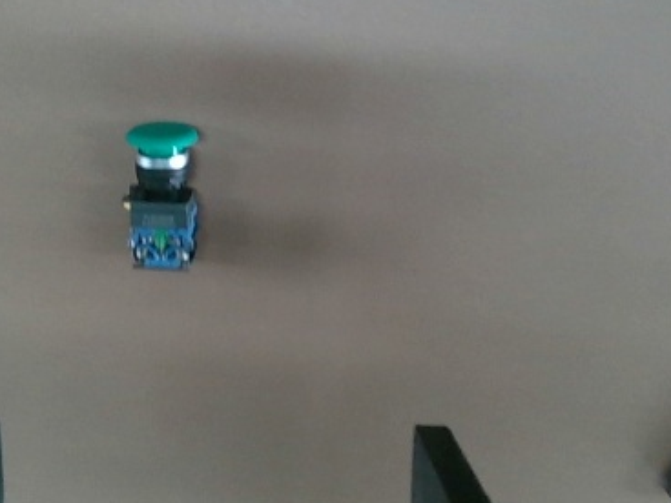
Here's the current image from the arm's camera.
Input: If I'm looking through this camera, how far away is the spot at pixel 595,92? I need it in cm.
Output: 39.6
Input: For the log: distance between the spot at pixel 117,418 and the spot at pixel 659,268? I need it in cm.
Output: 34.5
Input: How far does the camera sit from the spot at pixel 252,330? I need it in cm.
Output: 43.8
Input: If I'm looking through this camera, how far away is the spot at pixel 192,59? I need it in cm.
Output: 37.5
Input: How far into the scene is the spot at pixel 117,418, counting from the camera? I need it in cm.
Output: 45.6
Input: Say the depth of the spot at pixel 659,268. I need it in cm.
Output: 43.7
